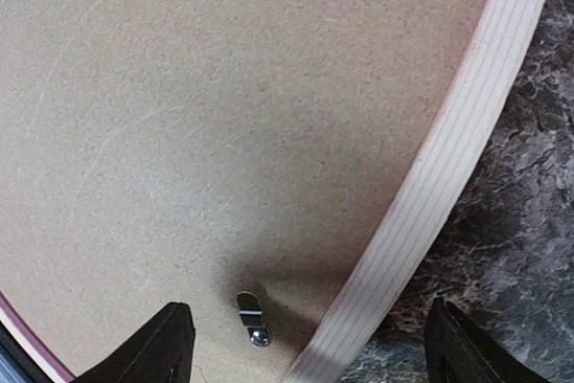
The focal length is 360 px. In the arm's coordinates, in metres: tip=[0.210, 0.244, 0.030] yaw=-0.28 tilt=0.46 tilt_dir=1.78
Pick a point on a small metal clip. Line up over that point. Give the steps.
Small metal clip: pixel (249, 303)
Where the gripper would land: (319, 302)
Gap right in the picture ≈ -0.023 m
Gap up in the picture ≈ -0.003 m
Picture right, in the arm's axes = (cos(yaw), sin(yaw)) = (cos(-0.28), sin(-0.28)) = (0.961, -0.276)
Picture up, in the arm's axes = (-sin(yaw), cos(yaw)) = (0.276, 0.961)
Move = gap right × picture right + gap up × picture up = -0.023 × (0.961, -0.276) + (-0.003) × (0.276, 0.961) = (-0.023, 0.003) m
New position = tip + move = (0.210, 0.244) + (-0.023, 0.003) = (0.187, 0.247) m
Distance to move = √((-0.023)² + 0.003²) = 0.023 m
Already lined up (within 0.02 m)? 0.023 ≥ 0.02, so no
